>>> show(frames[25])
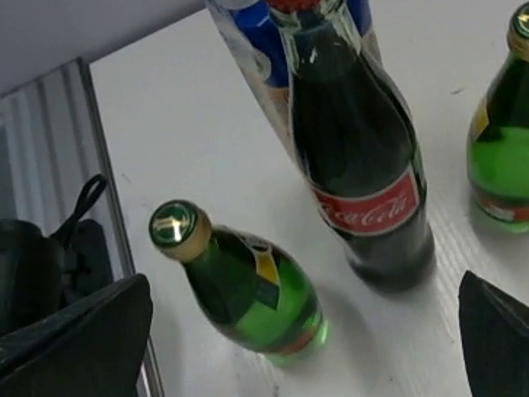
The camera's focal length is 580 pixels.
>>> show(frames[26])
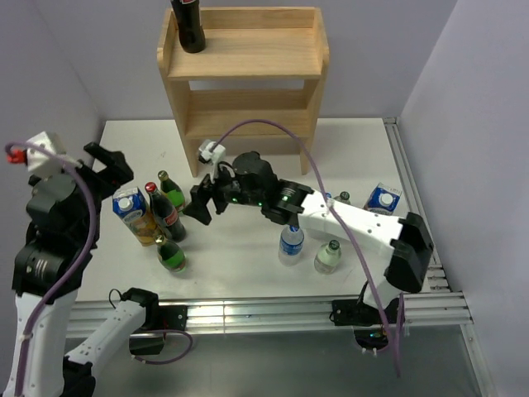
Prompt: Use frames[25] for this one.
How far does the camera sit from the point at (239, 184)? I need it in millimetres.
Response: 503

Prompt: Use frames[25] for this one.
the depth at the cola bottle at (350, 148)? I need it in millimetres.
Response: 250

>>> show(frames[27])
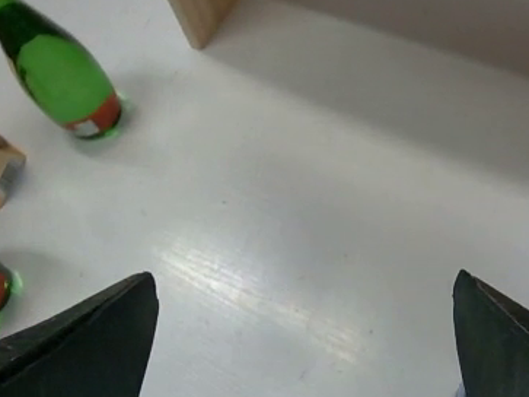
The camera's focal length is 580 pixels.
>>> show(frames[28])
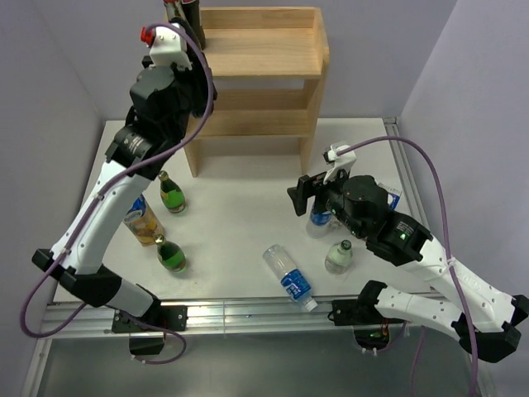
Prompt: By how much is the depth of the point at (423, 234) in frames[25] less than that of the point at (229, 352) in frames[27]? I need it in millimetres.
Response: 117

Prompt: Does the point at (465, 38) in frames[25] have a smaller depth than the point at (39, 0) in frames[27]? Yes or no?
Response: Yes.

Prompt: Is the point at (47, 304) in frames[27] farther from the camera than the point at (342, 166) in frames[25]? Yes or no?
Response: Yes.

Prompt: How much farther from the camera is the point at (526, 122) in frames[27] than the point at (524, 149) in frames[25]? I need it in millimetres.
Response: 171

